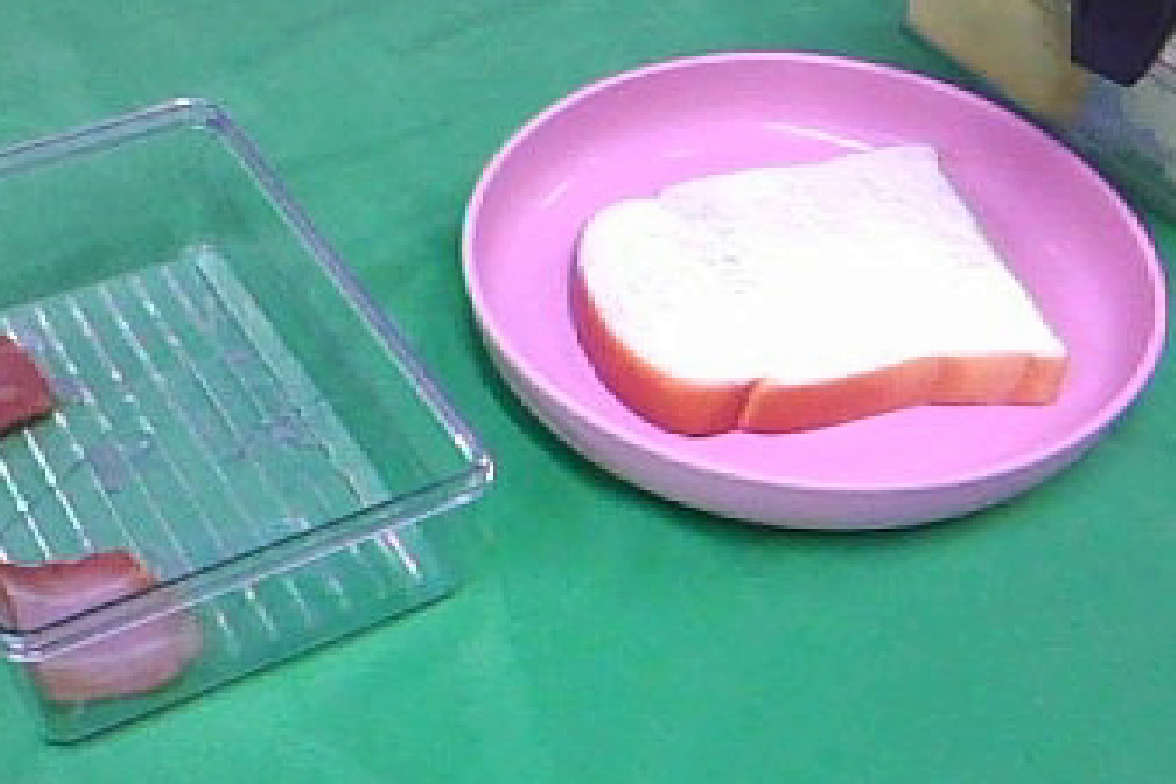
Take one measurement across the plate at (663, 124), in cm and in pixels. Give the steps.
True size ≈ 20.6 cm
Edges: (470, 290), (1163, 290)
Size in the image = 1163 - 470 = 693 px
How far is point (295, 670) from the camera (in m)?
0.459
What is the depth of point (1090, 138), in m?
0.609
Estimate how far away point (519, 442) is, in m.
0.516
